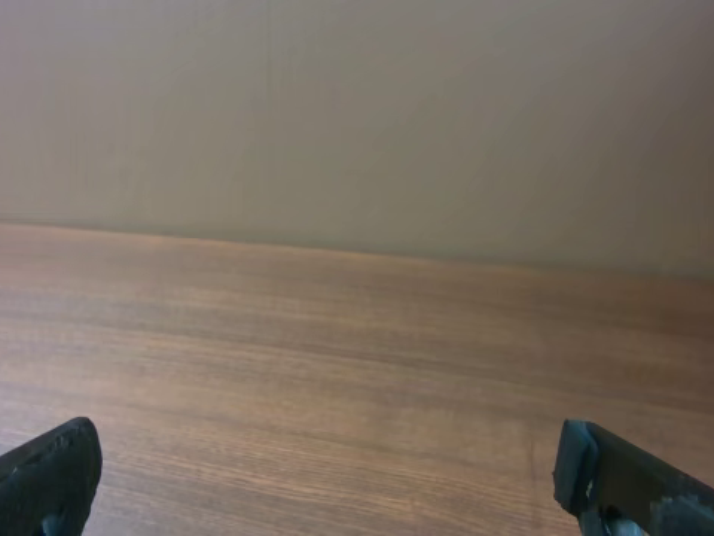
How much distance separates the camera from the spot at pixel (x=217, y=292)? The spot at pixel (x=217, y=292) sits about 53.3cm away.
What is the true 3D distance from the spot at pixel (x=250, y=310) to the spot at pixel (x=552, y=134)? The distance is about 39.6cm.
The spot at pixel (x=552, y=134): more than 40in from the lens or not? No
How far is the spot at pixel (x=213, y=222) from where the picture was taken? Its depth is about 67.6cm.
